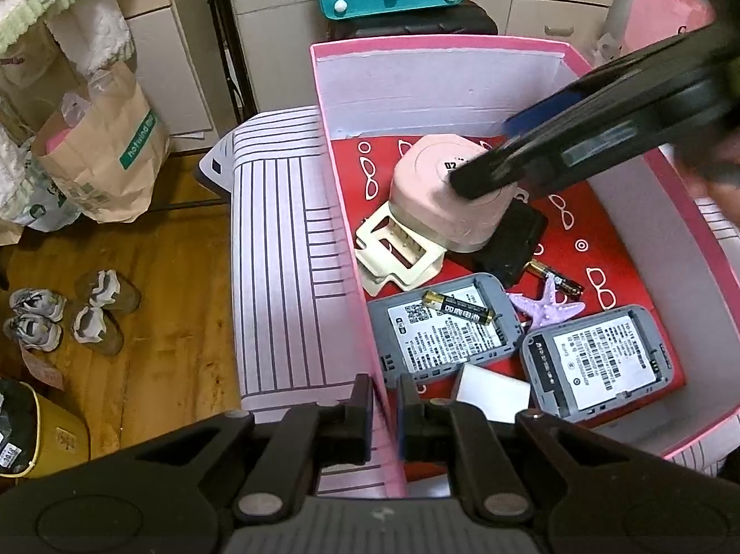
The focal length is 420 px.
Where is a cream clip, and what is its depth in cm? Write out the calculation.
Position in the image: (397, 259)
Opposite edges: (356, 230), (422, 284)
Size in the image = √((422 - 356)² + (284 - 230)²) = 85 px
Physical size ≈ 5.5 cm
Distance = focal length × physical size / size in the image = 420 × 5.5 / 85 = 27.2 cm
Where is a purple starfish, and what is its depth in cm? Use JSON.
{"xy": [546, 307], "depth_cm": 24.9}
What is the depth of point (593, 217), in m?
0.285
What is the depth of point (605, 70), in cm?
17.5
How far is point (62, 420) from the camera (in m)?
0.714
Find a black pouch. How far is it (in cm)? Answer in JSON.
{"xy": [516, 242], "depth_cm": 26.7}
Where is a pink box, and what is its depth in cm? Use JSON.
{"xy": [431, 79], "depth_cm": 29.0}
